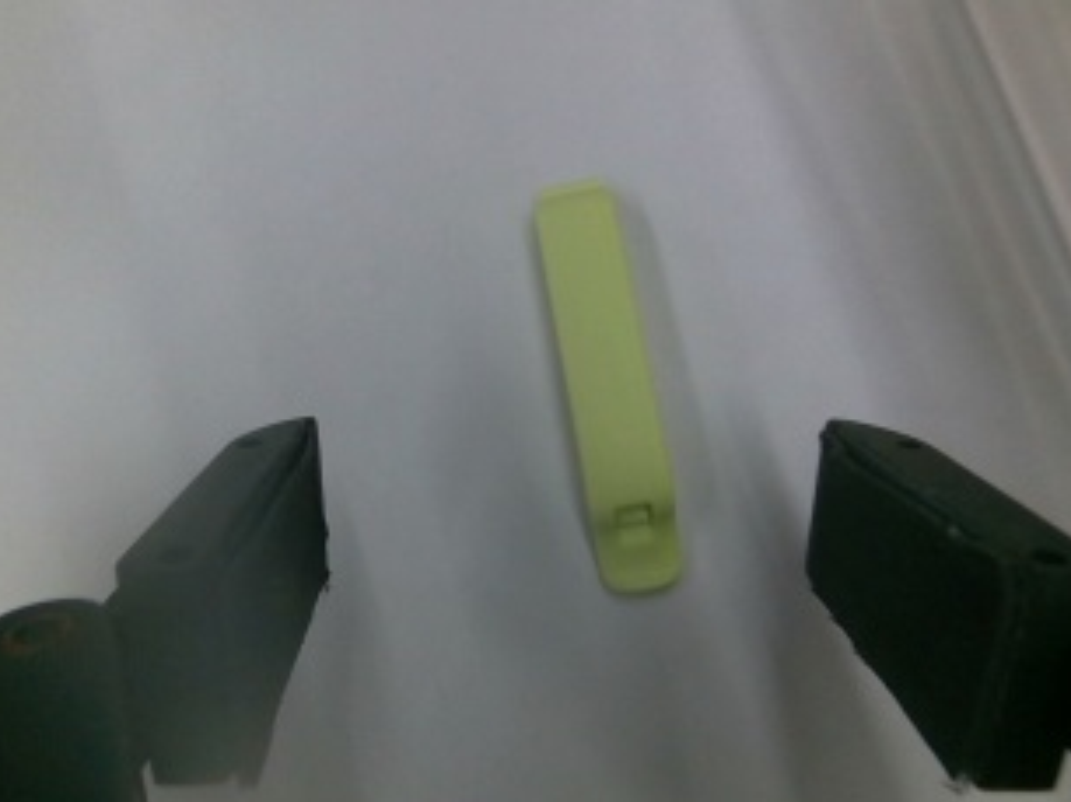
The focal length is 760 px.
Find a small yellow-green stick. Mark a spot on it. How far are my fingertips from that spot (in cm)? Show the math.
Where the fingertips would meet: at (558, 477), depth ≈ 11.2 cm
Small yellow-green stick: at (586, 260), depth ≈ 12.3 cm
Ahead = object depth − fingertip depth = 12.3 − 11.2 = 1.1 cm
Right of the fingertips ≈ 0.5 cm
Down from the fingertips ≈ -3.4 cm
Distance = √(ahead² + right² + down²) = √(1.1² + 0.5² + (-3.4)²) = 3.6 cm
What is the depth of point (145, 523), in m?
0.138
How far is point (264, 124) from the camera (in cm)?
14.6
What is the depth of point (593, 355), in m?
0.121
